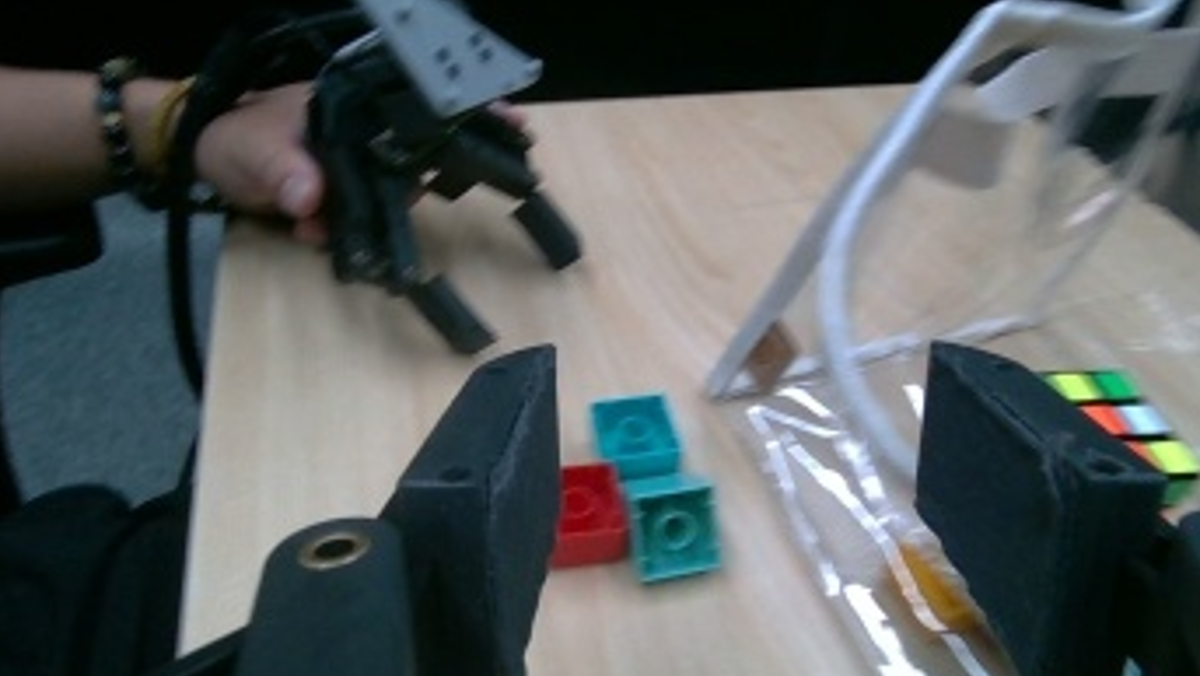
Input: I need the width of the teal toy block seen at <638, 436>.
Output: 33 mm
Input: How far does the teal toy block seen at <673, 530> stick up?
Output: 31 mm
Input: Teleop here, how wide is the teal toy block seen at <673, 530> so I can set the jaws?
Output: 30 mm
